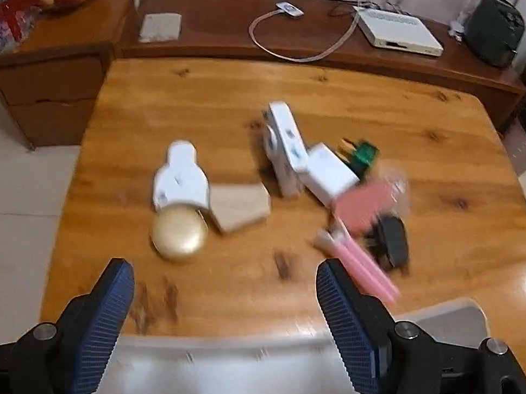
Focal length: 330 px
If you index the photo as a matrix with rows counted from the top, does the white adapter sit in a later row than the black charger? no
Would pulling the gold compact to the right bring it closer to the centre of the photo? yes
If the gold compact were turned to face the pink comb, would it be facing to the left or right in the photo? right
